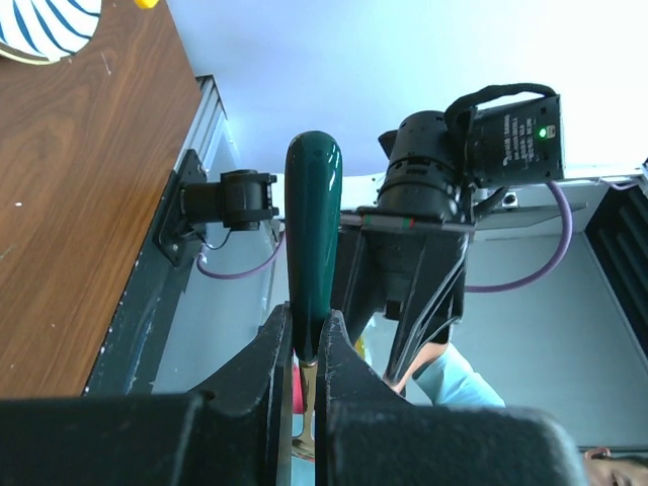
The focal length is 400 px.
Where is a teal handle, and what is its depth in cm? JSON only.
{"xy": [314, 159], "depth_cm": 9.9}
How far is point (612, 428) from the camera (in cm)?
221.5
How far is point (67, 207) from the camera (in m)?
0.382
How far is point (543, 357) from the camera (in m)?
2.448
